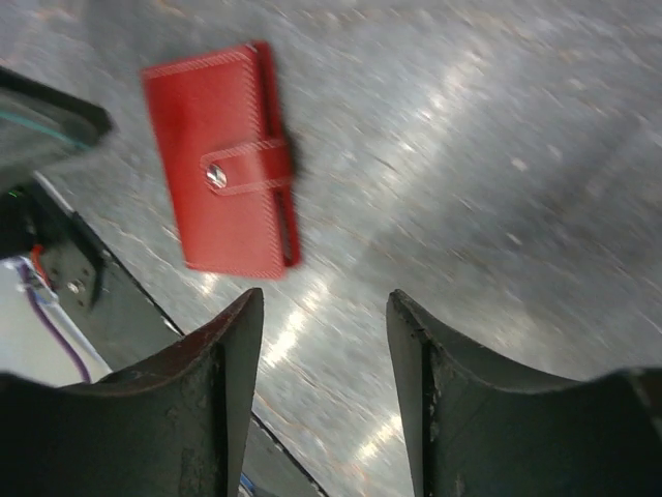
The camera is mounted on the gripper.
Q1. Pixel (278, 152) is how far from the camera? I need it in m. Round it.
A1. Close to 0.18 m.

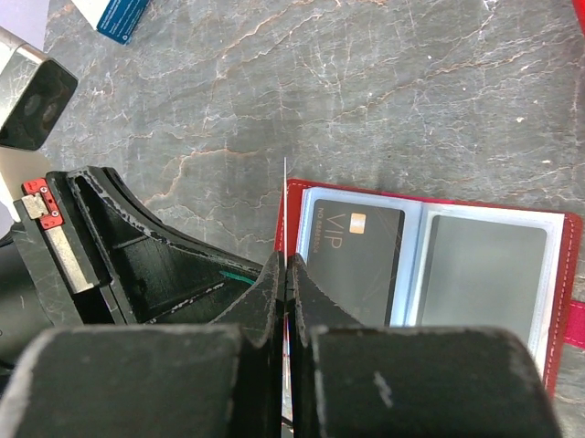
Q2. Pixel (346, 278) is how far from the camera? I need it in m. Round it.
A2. Close to 0.20 m.

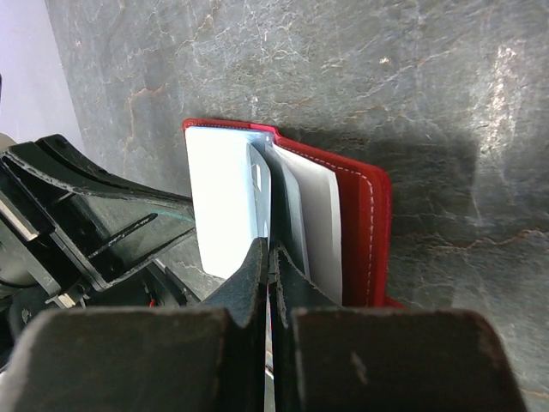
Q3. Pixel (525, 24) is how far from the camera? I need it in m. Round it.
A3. Close to 0.08 m.

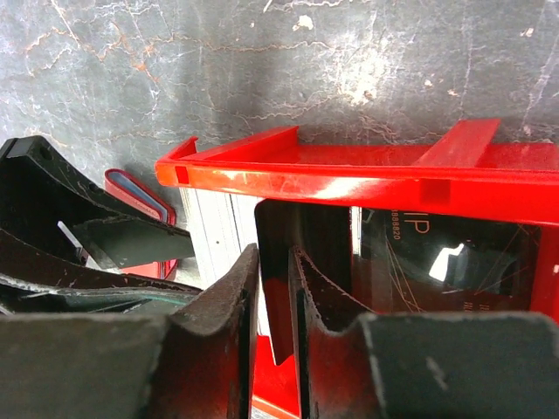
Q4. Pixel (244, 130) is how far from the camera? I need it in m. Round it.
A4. Close to 0.21 m.

